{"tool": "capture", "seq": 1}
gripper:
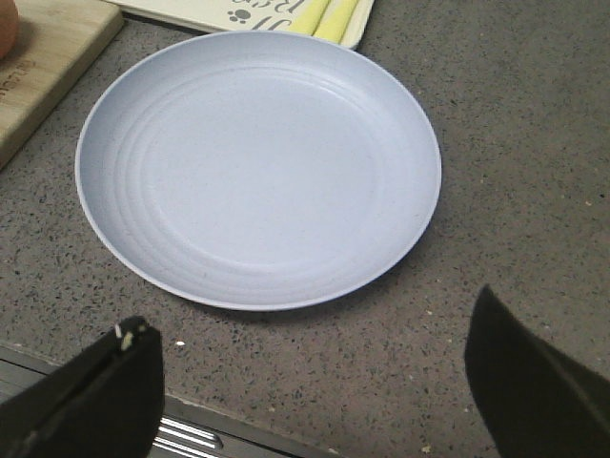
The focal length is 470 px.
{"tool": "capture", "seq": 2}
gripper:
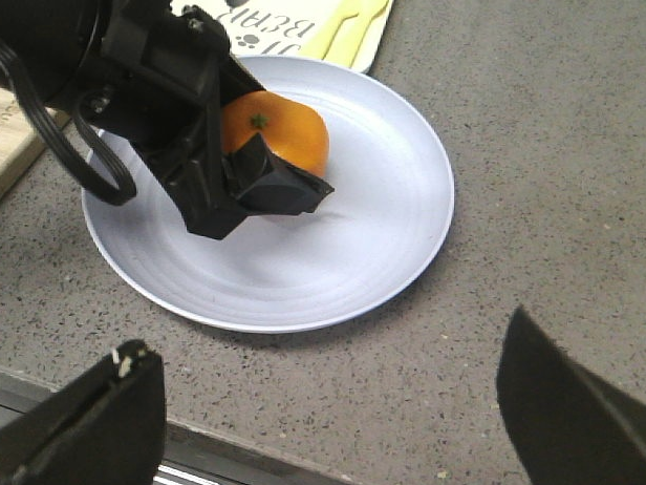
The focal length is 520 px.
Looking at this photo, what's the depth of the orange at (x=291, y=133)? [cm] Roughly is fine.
29
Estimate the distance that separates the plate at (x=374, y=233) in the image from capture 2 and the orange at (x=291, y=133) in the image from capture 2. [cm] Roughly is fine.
8
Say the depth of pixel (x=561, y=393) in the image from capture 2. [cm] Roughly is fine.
9
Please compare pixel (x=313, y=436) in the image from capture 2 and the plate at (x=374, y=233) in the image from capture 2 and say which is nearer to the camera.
pixel (x=313, y=436) in the image from capture 2
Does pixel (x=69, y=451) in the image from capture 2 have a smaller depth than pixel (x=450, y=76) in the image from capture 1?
Yes
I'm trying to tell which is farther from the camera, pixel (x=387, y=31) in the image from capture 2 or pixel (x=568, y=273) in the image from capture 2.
pixel (x=387, y=31) in the image from capture 2
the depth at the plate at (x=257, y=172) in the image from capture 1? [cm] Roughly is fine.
32
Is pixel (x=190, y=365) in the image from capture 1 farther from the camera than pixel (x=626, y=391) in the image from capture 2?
No
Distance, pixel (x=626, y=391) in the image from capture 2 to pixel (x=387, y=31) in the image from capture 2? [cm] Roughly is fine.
34
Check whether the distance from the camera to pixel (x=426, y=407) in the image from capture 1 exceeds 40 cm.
No
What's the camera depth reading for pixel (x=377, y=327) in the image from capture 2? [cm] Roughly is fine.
30
